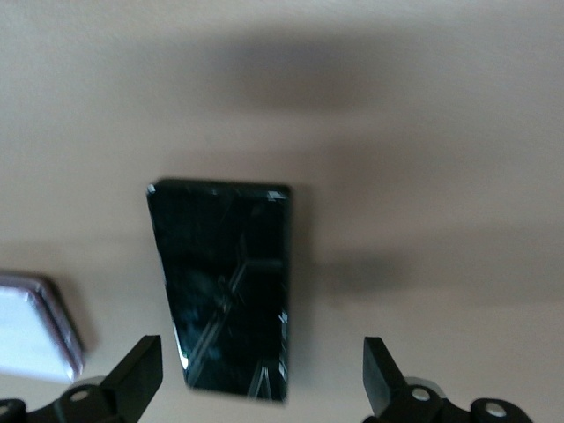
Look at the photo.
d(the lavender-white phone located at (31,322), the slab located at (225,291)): 0.13 m
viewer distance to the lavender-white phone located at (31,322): 0.22 m
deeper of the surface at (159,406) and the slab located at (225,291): The surface at (159,406)
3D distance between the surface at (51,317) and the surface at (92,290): 0.04 m
